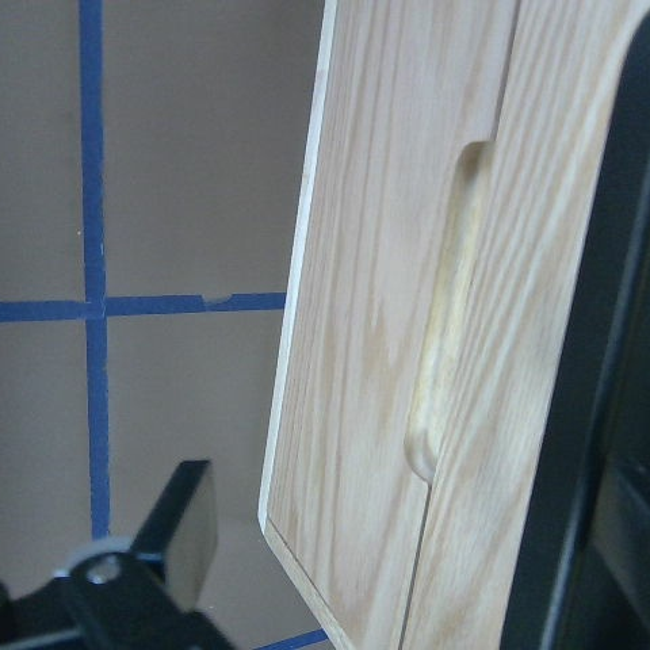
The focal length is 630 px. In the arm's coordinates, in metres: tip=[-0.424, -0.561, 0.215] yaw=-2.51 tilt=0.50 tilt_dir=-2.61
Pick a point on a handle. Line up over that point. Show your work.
Handle: pixel (582, 354)
Where the gripper would land: (199, 310)
Error right in the picture ≈ 0.024 m
Error up in the picture ≈ 0.037 m (as if seen from straight overhead; perspective puts the point's pixel below the landing spot)
Picture right, in the arm's axes = (cos(yaw), sin(yaw)) = (cos(-2.51), sin(-2.51)) = (-0.807, -0.590)
Picture up, in the arm's axes = (-sin(yaw), cos(yaw)) = (0.590, -0.807)
Move = error right × picture right + error up × picture up = 0.024 × (-0.807, -0.590) + 0.037 × (0.590, -0.807) = (0.002, -0.044) m
New position = tip + move = (-0.424, -0.561) + (0.002, -0.044) = (-0.422, -0.605) m
Distance to move = √(0.002² + (-0.044)²) = 0.044 m
Lined up to begin with (within 0.02 m)? 0.044 ≥ 0.02, so no
